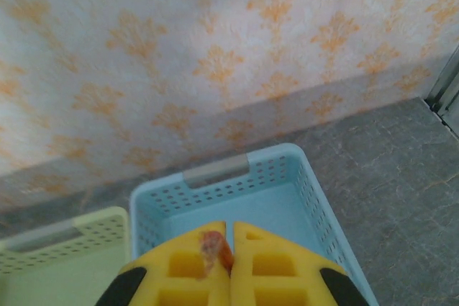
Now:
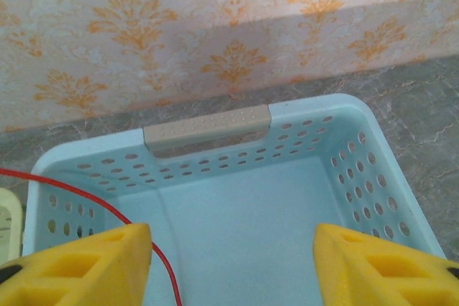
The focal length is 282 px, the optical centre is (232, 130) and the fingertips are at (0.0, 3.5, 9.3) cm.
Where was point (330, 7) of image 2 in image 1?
[282, 93]
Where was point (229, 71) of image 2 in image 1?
[231, 135]
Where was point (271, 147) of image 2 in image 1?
[256, 178]
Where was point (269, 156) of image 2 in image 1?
[257, 184]
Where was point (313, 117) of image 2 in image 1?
[272, 157]
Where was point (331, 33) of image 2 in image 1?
[289, 106]
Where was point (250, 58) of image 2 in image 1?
[243, 126]
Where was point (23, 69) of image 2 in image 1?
[118, 148]
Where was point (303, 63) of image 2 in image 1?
[278, 124]
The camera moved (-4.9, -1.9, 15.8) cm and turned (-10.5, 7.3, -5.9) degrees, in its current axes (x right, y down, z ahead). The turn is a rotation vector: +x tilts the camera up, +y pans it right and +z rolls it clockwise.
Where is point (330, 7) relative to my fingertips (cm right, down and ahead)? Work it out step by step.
Same point in image 1: (282, 93)
Lens distortion: small
Without the rotation = (282, 93) rotated by (10.5, -7.3, 5.9) degrees = (253, 43)
Parallax in x = 253 - 330 = -77 px
Pixels from centre = 253 - 232 = 21 px
Depth = (focal length * move right - pixels from centre * move ahead) / parallax = (282 * (-4.9) - 21 * 15.8) / (-77) = (-1381.8 - 331.8) / (-77) = -1713.6 / (-77) = 22.3 cm
Right of the camera = (x - centre x) * depth / focal length = (330 - 232) * 22.3 / 282 = 7.7 cm
Down from the camera = (y - centre y) * depth / focal length = (7 - 130) * 22.3 / 282 = -9.7 cm
Offset = (right, down, depth) - fingertips = (7.7, -9.7, 22.3) - (0.0, 3.5, 9.3) = (7.7, -13.2, 13.0) cm
If I closed now, would that point be between the fingertips? no
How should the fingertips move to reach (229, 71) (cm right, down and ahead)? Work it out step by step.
Same point in image 1: (231, 135)
Lens distortion: small
Without the rotation = (231, 135) rotated by (10.5, -7.3, 5.9) degrees = (197, 81)
Parallax in x = 197 - 229 = -32 px
Pixels from centre = 197 - 232 = -35 px
Depth = (focal length * move right - pixels from centre * move ahead) / parallax = (282 * (-4.9) - (-35) * 15.8) / (-32) = (-1381.8 - (-553)) / (-32) = -828.8 / (-32) = 25.9 cm
Right of the camera = (x - centre x) * depth / focal length = (229 - 232) * 25.9 / 282 = -0.3 cm
Down from the camera = (y - centre y) * depth / focal length = (71 - 130) * 25.9 / 282 = -5.4 cm
Offset = (right, down, depth) - fingertips = (-0.3, -5.4, 25.9) - (0.0, 3.5, 9.3) = (-0.3, -8.9, 16.6) cm
If I closed now, would that point be between the fingertips? no
